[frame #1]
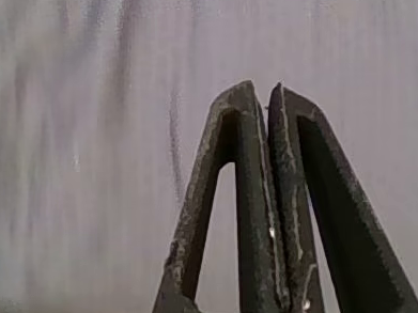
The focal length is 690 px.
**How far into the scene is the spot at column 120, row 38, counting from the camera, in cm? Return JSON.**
{"value_cm": 30.7}

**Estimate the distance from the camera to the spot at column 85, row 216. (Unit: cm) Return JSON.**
{"value_cm": 31.5}

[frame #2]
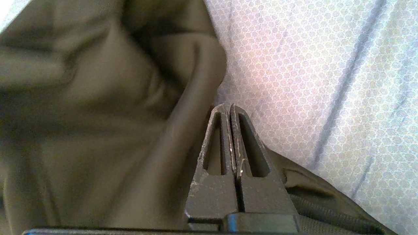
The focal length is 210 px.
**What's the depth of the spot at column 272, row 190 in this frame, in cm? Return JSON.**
{"value_cm": 7.6}

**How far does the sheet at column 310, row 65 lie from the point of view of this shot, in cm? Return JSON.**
{"value_cm": 19.5}

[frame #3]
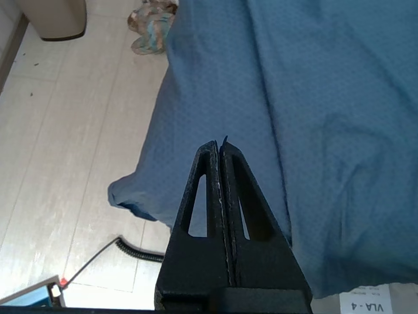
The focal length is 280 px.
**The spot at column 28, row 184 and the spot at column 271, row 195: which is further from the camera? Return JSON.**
{"value": "spot at column 28, row 184"}

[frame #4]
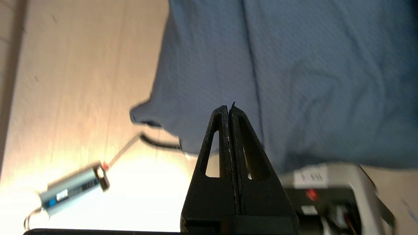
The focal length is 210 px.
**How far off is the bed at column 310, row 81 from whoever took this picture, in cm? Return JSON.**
{"value_cm": 29.0}

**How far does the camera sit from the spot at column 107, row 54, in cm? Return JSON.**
{"value_cm": 85.6}

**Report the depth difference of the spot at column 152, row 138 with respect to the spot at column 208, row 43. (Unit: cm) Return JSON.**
{"value_cm": 57.7}

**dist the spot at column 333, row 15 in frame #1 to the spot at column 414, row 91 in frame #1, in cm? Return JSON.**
{"value_cm": 5.2}

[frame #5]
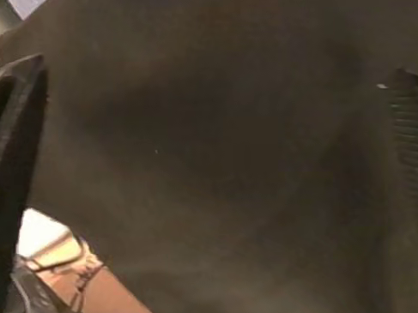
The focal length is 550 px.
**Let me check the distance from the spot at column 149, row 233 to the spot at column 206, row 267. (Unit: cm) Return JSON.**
{"value_cm": 2.1}

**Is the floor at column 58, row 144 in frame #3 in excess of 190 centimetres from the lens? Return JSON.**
{"value": false}

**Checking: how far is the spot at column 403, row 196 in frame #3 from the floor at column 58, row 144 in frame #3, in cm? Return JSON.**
{"value_cm": 91.3}

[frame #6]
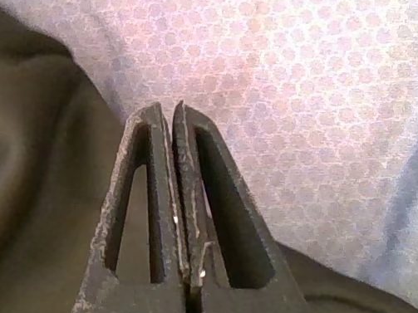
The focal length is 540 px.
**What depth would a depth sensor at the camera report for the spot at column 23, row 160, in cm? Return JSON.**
{"value_cm": 18.7}

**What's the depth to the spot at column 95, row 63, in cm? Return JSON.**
{"value_cm": 22.5}

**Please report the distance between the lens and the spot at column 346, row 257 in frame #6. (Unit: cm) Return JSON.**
{"value_cm": 20.4}

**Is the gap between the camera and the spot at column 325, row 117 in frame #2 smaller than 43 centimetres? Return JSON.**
{"value": true}

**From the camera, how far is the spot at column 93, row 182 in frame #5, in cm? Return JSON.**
{"value_cm": 17.7}

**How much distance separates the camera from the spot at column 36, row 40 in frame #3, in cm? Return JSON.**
{"value_cm": 99.1}

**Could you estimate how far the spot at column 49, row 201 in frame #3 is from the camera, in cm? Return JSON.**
{"value_cm": 84.2}

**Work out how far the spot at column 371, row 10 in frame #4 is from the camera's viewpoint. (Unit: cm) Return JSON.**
{"value_cm": 28.4}

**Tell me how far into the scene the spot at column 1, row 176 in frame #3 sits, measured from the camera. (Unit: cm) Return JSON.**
{"value_cm": 85.0}

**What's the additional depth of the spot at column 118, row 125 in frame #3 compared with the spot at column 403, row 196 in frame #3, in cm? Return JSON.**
{"value_cm": 61.0}

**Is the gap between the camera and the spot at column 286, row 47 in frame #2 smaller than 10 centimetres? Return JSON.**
{"value": false}

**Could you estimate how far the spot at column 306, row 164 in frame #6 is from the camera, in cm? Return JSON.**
{"value_cm": 20.8}

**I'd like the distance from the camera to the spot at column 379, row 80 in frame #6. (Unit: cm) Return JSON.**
{"value_cm": 20.6}

